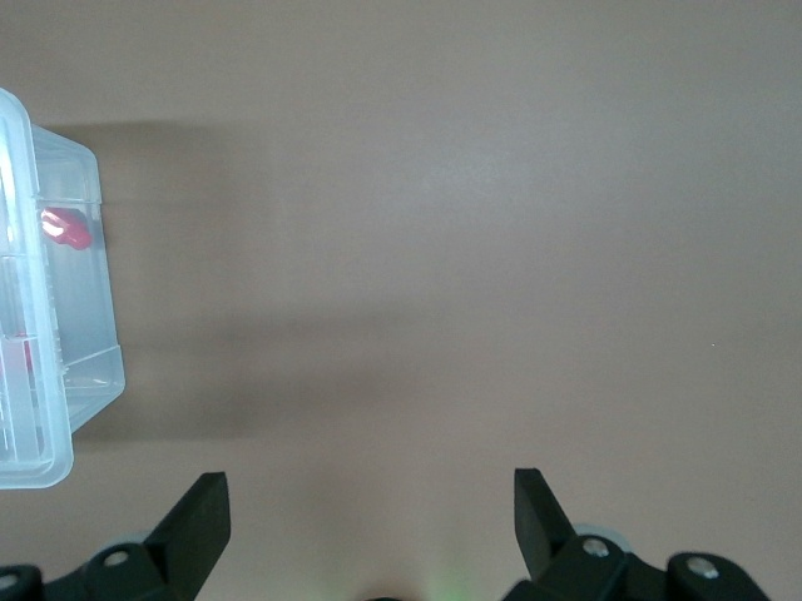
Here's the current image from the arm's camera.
Is the box at pixel x=52, y=337 within a radius of 300 millimeters around the gripper fingertips? no
